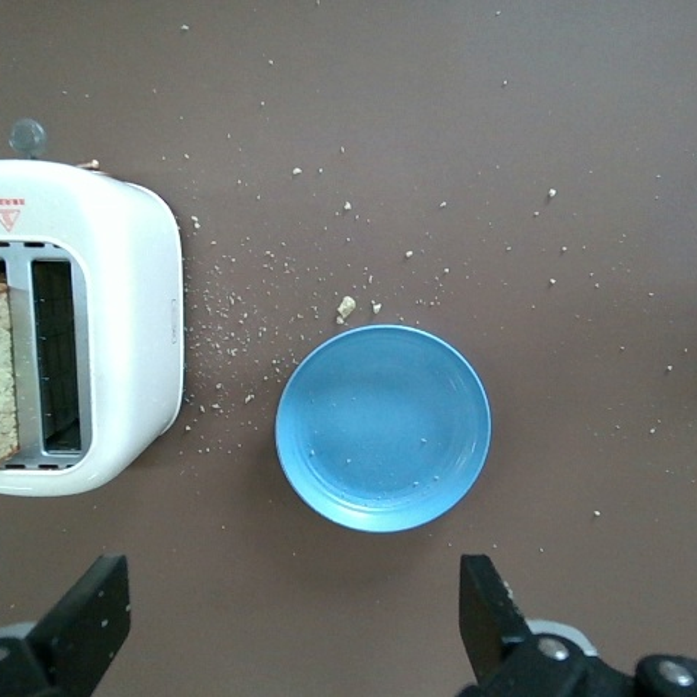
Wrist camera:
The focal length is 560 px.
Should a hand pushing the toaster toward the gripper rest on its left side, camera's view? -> yes
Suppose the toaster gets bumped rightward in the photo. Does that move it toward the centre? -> yes
